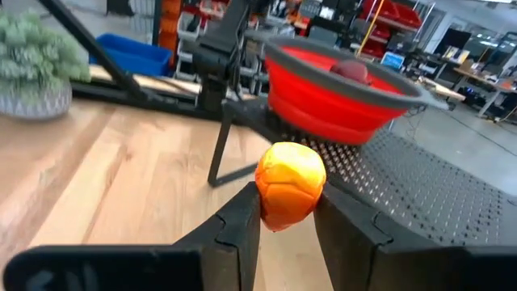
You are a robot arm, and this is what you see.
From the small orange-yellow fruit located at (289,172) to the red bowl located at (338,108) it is 7.2 in.
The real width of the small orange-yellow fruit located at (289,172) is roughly 1.0 in.
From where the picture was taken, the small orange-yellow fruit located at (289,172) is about 3.5 in away.
